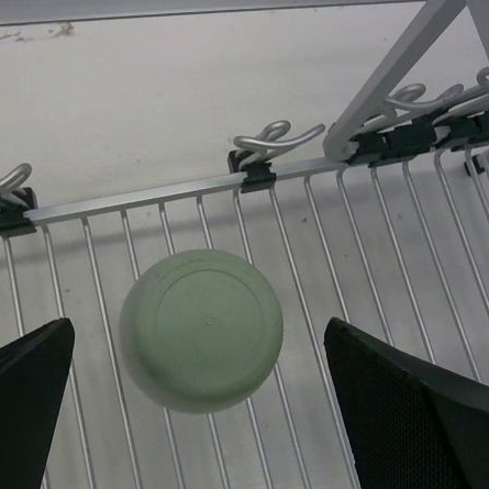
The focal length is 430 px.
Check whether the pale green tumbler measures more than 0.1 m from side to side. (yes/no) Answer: no
